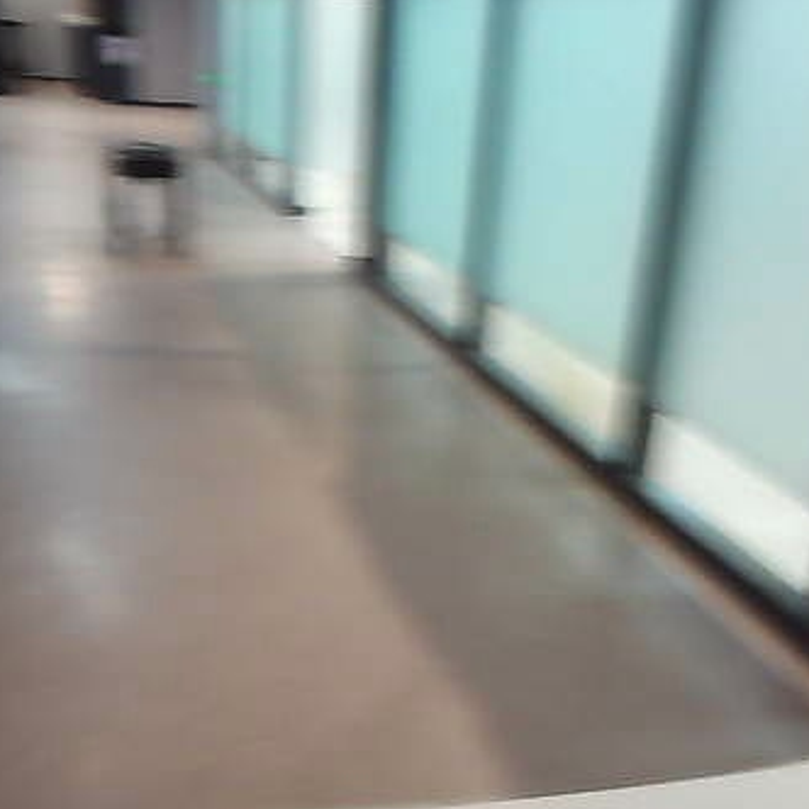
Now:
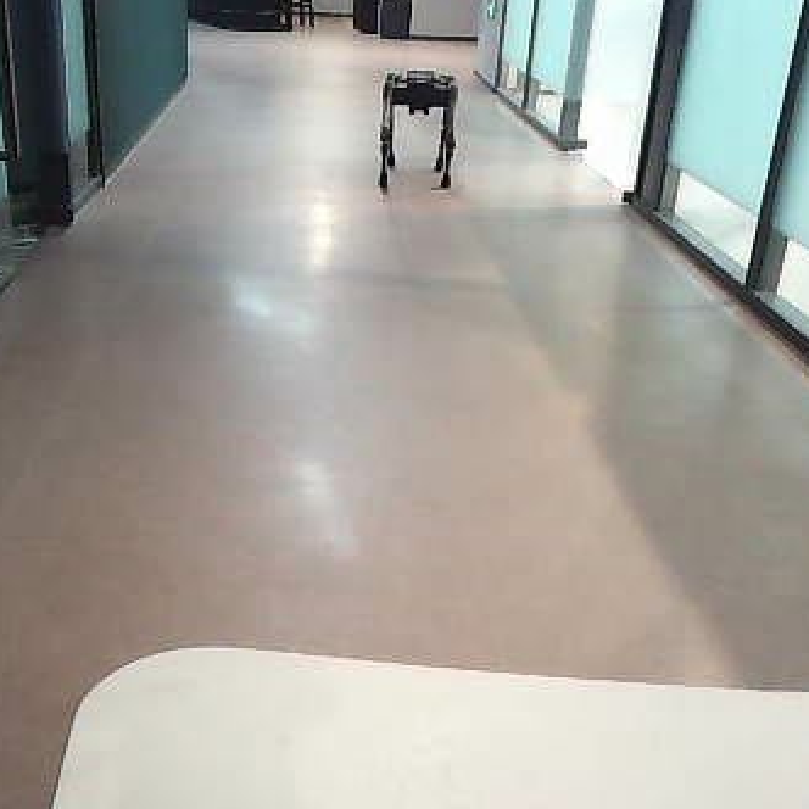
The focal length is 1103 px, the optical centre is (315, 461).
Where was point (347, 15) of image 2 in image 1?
[64, 79]
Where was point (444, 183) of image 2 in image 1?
[175, 252]
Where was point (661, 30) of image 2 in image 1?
[366, 107]
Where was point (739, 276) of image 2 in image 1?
[453, 337]
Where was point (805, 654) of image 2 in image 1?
[534, 694]
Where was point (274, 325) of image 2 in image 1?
[9, 404]
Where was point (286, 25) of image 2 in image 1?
[0, 89]
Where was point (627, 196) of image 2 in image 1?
[350, 261]
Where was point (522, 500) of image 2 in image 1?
[271, 569]
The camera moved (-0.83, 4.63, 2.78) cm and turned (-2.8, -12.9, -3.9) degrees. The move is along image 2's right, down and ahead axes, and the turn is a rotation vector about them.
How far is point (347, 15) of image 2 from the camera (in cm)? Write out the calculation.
Match in image 1: (64, 79)
Lens distortion: small
Without the rotation = (64, 79) rotated by (2.8, 12.9, 3.9) degrees = (342, 19)
Parallax in x = 342 - 347 = -5 px, too small to triangulate
Depth: about 772.9 cm
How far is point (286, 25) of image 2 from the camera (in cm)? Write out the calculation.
Match in image 1: (0, 89)
Lens distortion: small
Without the rotation = (0, 89) rotated by (2.8, 12.9, 3.9) degrees = (280, 30)
Parallax in x = 280 - 286 = -6 px, too small to triangulate
Depth: about 772.1 cm
